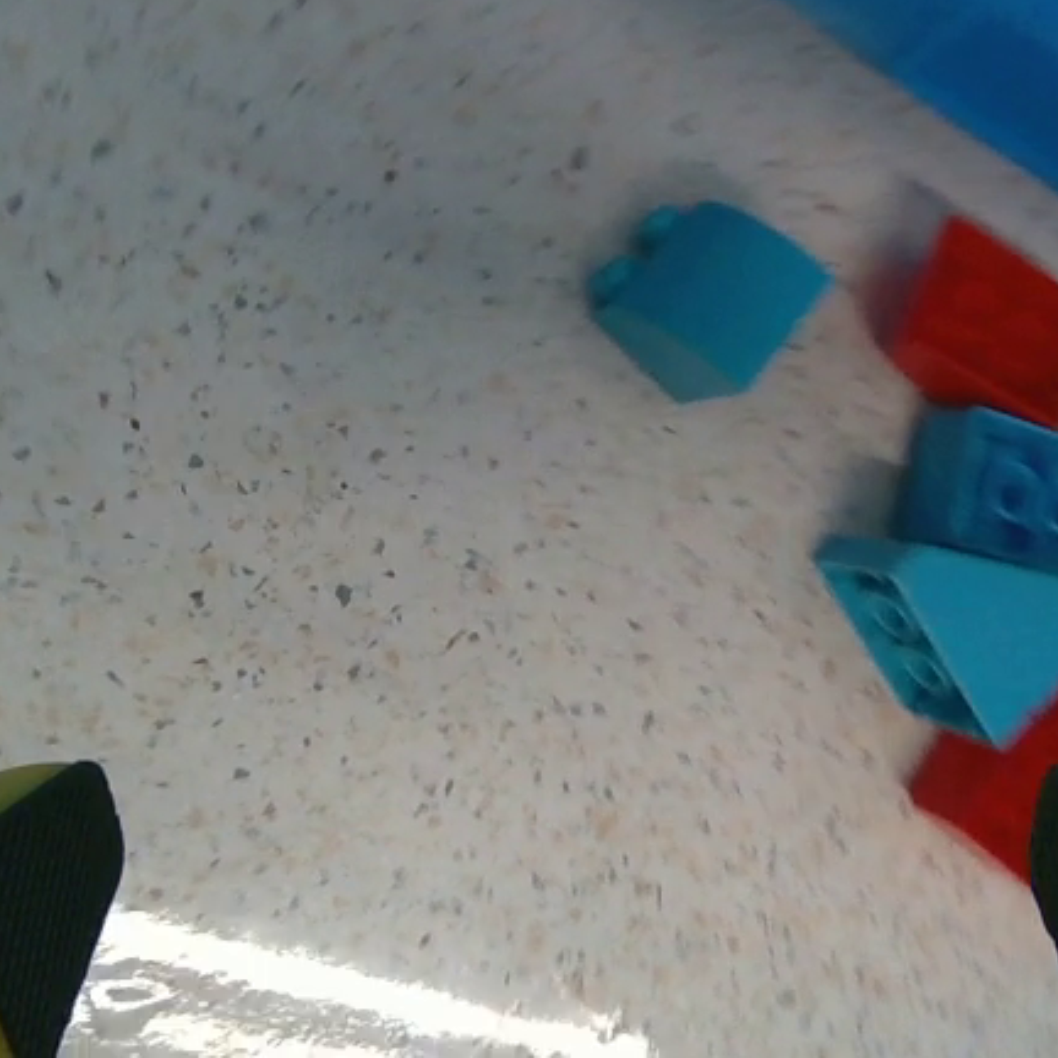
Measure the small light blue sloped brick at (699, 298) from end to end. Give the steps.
True span ≈ 3.8 cm
Opposite edges: (639, 363), (768, 225)
Span in the image = √((768 - 639)² + (363 - 225)²) = 189 px
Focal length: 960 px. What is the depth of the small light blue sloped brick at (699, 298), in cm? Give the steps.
Distance from the camera = focal length · true span / span in the image = 960 · 3.8 / 189 = 19.3 cm
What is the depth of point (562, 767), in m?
0.206
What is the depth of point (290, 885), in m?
0.189
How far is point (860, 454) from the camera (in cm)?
22.9
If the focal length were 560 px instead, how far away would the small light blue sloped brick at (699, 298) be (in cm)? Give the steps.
Distance from the camera = focal length · true span / span in the image = 560 · 3.8 / 189 = 11.3 cm
